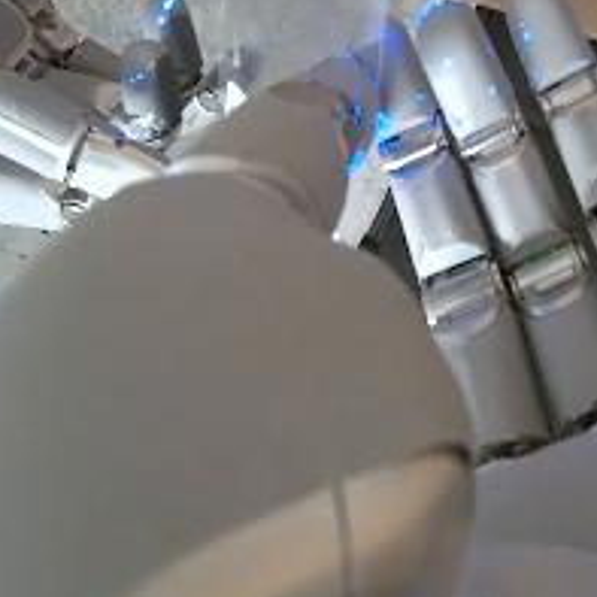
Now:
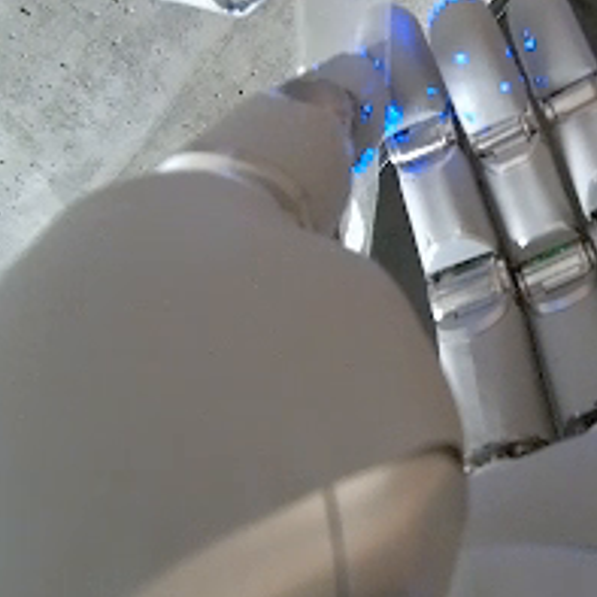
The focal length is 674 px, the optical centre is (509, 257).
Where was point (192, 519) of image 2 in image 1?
on the gripper
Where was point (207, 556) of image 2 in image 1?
on the gripper
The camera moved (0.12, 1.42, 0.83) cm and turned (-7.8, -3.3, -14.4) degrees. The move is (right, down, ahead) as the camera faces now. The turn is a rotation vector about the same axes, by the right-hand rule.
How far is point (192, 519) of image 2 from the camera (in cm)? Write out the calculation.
Match in image 1: it moves with the camera, so can't triangulate
Depth by eye ≈ 4.3 cm
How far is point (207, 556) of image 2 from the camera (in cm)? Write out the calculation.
Match in image 1: it moves with the camera, so can't triangulate
Depth by eye ≈ 4.3 cm
